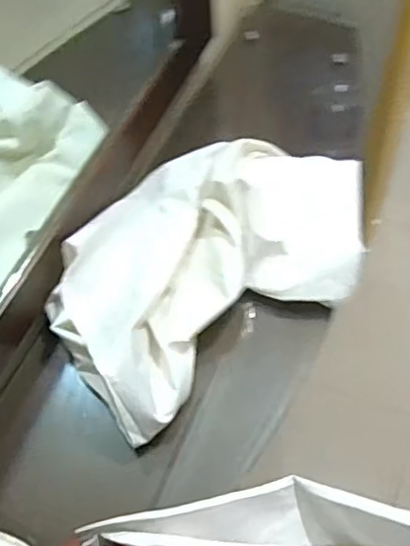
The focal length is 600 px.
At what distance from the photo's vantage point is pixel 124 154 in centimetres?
85.7

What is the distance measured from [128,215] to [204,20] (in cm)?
37.5

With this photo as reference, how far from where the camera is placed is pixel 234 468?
739 mm

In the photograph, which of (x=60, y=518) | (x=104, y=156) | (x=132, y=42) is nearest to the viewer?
(x=60, y=518)

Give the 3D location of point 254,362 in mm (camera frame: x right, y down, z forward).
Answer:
(64, 117, 773)

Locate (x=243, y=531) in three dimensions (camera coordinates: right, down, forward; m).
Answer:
(0.022, 0.146, 0.332)

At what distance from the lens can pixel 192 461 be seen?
2.375 ft

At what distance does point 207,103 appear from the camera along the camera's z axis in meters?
1.14

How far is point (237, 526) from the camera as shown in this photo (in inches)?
13.10

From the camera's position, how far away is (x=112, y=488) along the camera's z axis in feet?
2.20

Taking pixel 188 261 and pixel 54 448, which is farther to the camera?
pixel 188 261

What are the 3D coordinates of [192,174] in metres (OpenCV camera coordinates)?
(-0.017, -0.137, 0.841)

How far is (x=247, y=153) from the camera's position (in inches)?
33.14

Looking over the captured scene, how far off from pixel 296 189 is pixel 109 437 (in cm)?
40.2

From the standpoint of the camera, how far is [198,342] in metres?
0.75

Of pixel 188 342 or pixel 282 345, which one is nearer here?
pixel 188 342

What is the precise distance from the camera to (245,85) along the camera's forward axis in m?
1.48

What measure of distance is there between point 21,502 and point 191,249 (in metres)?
0.37

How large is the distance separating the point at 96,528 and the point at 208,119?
956mm

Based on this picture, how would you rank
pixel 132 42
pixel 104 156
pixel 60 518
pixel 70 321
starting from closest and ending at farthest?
pixel 60 518 < pixel 70 321 < pixel 104 156 < pixel 132 42

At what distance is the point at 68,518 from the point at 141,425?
128 millimetres

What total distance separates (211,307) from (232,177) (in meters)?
0.18
